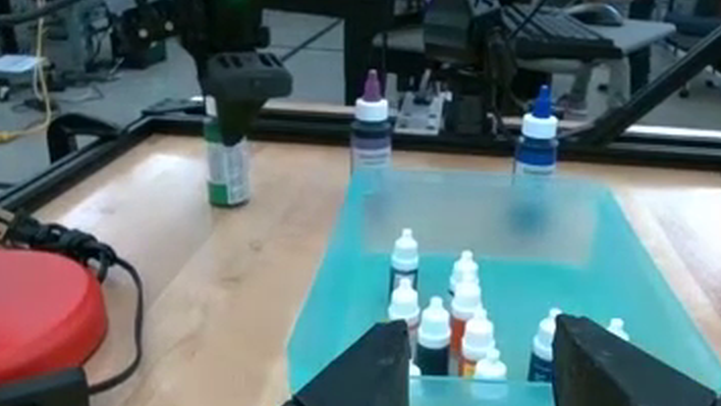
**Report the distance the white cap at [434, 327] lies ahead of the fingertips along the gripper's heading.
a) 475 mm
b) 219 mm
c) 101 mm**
b

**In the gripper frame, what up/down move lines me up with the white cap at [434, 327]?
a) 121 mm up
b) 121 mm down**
b

